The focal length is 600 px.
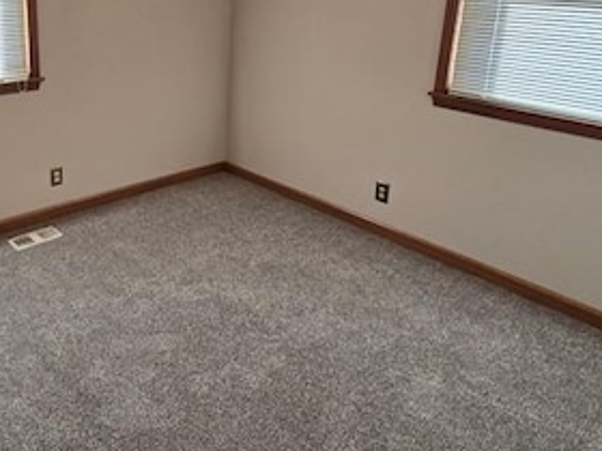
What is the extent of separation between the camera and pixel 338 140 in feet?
12.0

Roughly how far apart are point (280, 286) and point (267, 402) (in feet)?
2.67

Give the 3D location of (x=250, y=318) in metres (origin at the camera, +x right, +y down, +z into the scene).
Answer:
(-0.25, 0.40, 2.77)

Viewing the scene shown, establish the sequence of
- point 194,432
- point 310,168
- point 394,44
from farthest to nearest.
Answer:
point 310,168
point 394,44
point 194,432

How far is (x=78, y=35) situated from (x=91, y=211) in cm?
109

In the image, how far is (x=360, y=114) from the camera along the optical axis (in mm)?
3519

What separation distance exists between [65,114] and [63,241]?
0.73m

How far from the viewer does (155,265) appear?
3.08 m

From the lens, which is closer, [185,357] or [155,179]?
[185,357]

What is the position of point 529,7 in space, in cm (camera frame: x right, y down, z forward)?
(98, -98, 284)

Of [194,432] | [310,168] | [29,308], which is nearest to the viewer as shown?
[194,432]

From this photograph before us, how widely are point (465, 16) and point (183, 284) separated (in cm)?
187

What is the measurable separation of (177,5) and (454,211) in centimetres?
198

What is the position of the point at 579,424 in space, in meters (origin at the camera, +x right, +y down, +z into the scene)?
(0.89, 0.64, 2.50)

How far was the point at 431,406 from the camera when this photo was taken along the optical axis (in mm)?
2446

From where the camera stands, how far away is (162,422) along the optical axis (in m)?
2.14

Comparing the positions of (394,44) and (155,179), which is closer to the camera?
(394,44)

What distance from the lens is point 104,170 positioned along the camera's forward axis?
358 cm

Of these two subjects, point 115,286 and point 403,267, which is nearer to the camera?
point 115,286

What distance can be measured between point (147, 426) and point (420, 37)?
7.37ft

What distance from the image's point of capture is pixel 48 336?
244 cm

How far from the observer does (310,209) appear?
154 inches

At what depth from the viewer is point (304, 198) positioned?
13.0 feet
